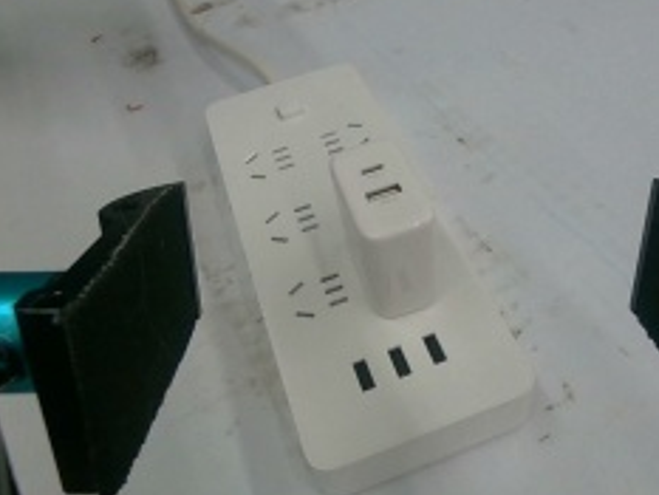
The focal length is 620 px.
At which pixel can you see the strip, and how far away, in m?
(363, 284), 0.237 m

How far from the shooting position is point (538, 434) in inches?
8.92

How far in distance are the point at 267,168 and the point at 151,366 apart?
0.21m

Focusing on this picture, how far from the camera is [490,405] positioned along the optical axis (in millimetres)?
206

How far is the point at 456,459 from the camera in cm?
22.6

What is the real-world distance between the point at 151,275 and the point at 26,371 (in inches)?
0.90

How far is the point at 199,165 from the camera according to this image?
1.156 ft

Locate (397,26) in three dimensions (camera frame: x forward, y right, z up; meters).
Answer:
(0.410, 0.046, 0.147)

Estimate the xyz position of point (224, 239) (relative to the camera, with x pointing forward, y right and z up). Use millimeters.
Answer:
(313, -52, 4)

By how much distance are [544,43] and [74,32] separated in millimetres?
335

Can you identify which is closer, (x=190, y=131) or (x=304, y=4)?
(x=190, y=131)

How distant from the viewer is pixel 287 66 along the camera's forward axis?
1.313 feet

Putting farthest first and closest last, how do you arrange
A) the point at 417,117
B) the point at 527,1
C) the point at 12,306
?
the point at 527,1, the point at 417,117, the point at 12,306

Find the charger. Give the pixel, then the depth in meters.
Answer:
(386, 239), 0.202 meters

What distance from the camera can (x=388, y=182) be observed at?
213 millimetres

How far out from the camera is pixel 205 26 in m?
0.44

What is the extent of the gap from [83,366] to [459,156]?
0.27 m

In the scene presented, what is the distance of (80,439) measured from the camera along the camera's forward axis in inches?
3.09

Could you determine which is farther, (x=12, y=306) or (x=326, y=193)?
(x=326, y=193)
